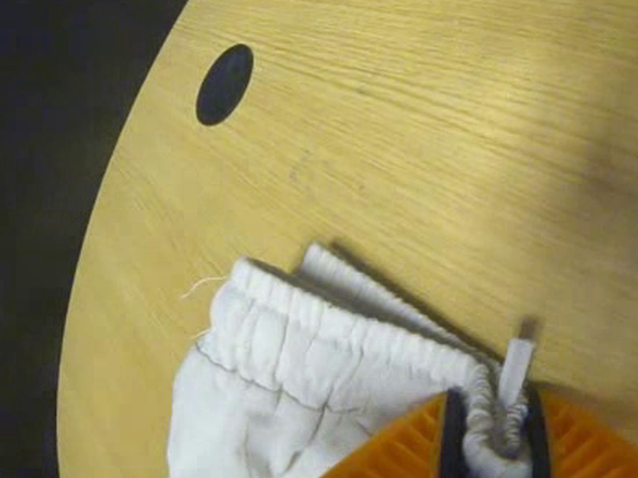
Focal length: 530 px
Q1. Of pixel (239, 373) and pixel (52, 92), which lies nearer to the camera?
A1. pixel (239, 373)

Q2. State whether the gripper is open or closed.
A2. The gripper looks closed, with its fingers pinching the white fabric.

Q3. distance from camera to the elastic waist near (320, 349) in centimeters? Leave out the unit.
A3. 17.4

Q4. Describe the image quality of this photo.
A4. Slightly soft and grainy

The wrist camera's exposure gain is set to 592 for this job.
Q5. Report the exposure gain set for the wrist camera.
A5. 592

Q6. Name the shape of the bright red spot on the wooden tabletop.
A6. The spot on the tabletop is black, not red, and it is oval.

